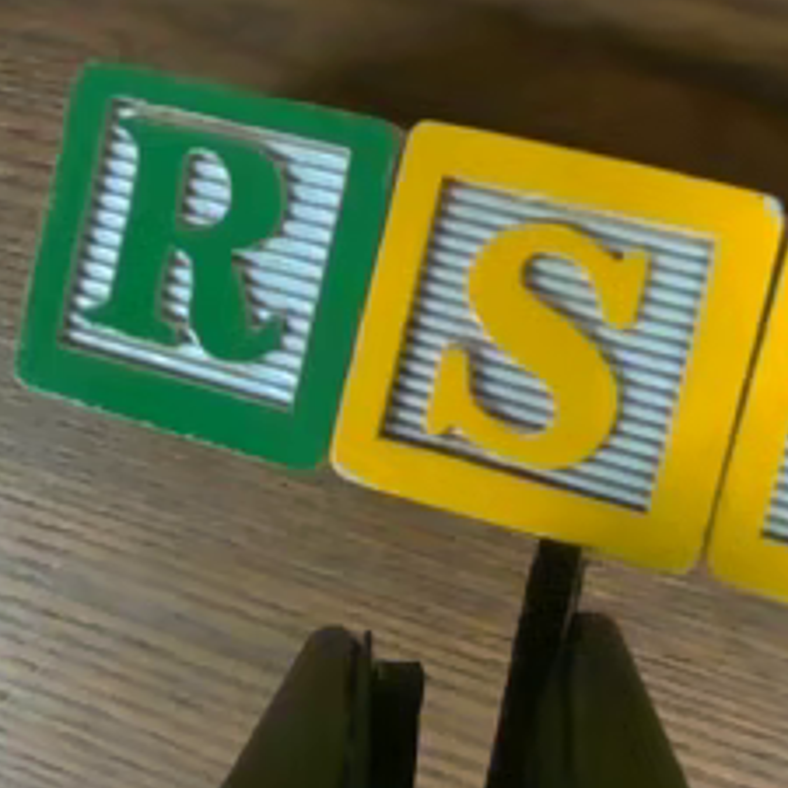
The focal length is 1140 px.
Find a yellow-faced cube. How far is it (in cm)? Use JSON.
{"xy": [576, 264], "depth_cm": 9.0}
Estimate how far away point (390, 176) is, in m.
0.094
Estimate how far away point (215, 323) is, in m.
0.097
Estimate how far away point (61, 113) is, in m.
0.134
